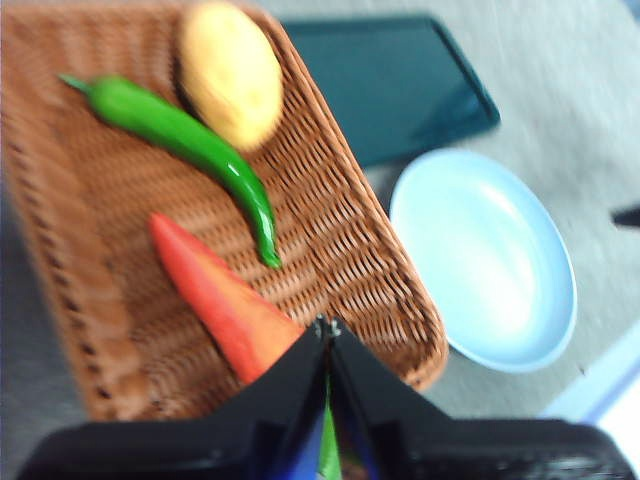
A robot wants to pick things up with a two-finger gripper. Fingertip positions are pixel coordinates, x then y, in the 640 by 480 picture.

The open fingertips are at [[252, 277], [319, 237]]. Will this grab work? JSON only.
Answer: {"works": false, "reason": "misses"}

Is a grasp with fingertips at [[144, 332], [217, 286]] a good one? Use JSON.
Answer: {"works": false, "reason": "finger_hits_object"}

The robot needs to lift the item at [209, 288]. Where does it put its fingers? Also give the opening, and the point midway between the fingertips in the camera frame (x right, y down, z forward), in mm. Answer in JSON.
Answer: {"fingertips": [[163, 312], [236, 261]], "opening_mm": 54, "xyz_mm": [-74, 27, 271]}

